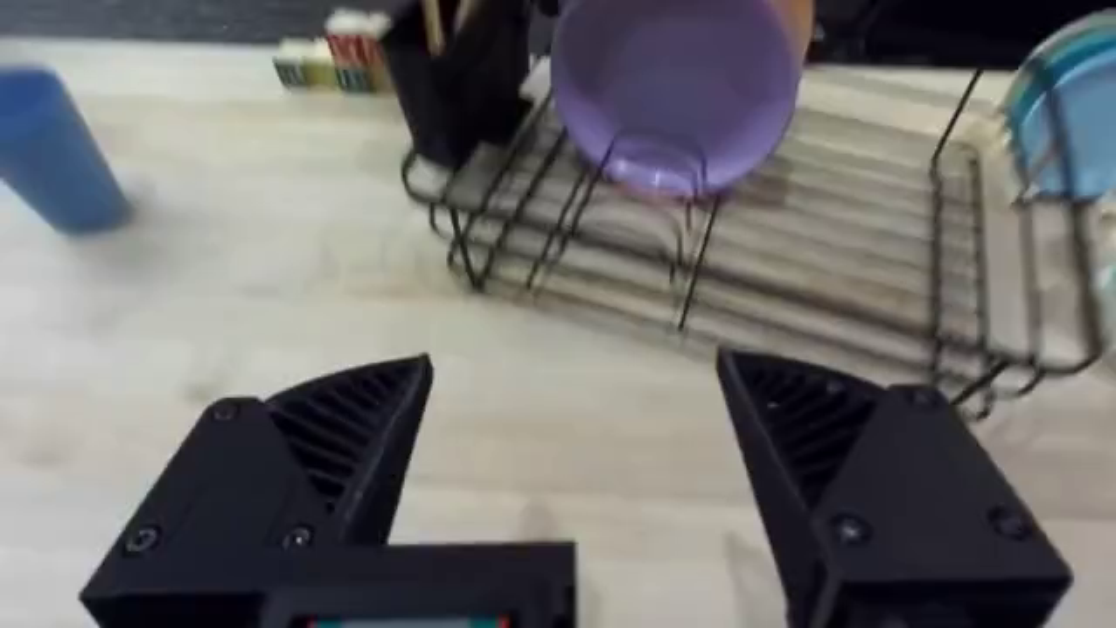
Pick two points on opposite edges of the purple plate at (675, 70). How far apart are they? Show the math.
Actual size ~ 17.5 cm
Opposite edges: (555, 98), (796, 98)
Size in the image = 796 - 555 = 241 px
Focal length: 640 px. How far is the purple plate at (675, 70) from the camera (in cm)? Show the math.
Depth = focal length * actual size / size in the image = 640 * 17.5 / 241 = 46.5 cm
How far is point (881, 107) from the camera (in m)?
0.597
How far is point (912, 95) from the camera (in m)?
0.607
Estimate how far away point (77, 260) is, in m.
0.483
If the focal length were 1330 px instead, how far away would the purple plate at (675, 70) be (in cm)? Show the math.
Depth = focal length * actual size / size in the image = 1330 * 17.5 / 241 = 96.6 cm
